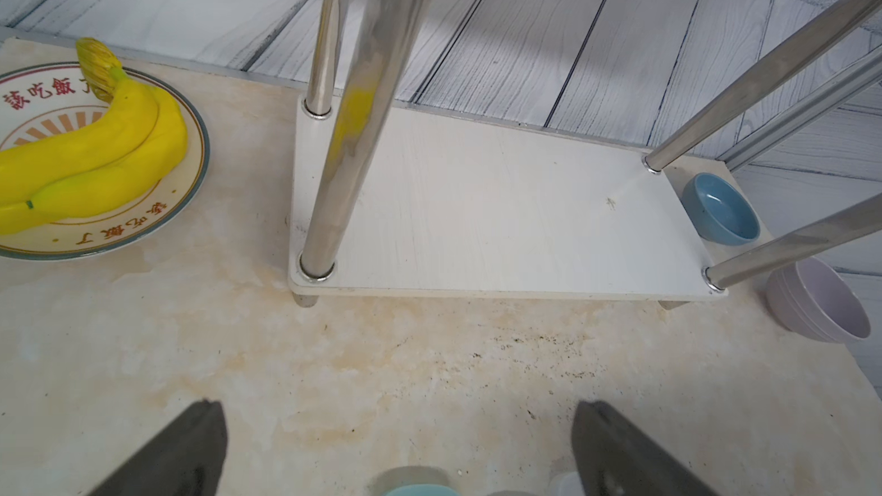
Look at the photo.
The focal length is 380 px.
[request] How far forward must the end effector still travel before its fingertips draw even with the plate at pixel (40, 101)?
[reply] approx. 11.0 in
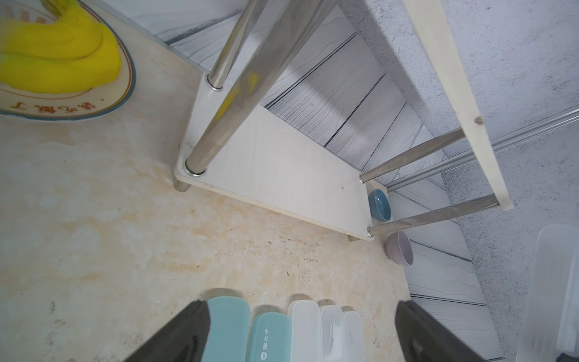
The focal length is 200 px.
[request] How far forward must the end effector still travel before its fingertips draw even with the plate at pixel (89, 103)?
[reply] approx. 8.7 in
